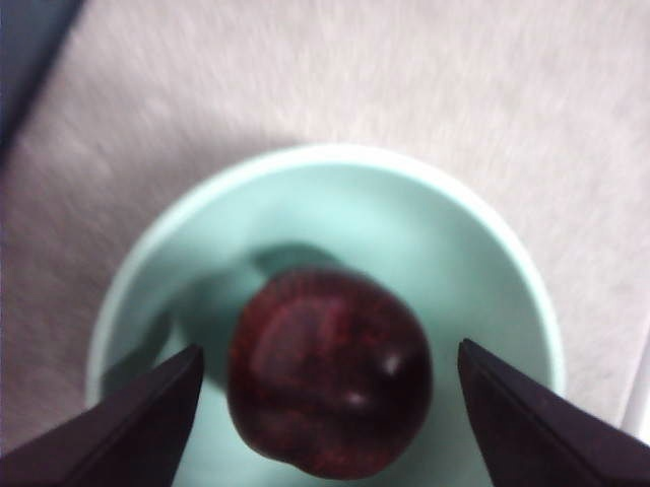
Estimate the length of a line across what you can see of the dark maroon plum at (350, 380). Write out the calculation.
Actual size ≈ 5.6 cm
Endpoints: (231, 343), (428, 404)
Size in the image = √((428 − 231)² + (404 − 343)²) = 206 px
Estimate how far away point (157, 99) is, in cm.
17.5
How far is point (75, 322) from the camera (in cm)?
16.4
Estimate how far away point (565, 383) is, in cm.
18.4
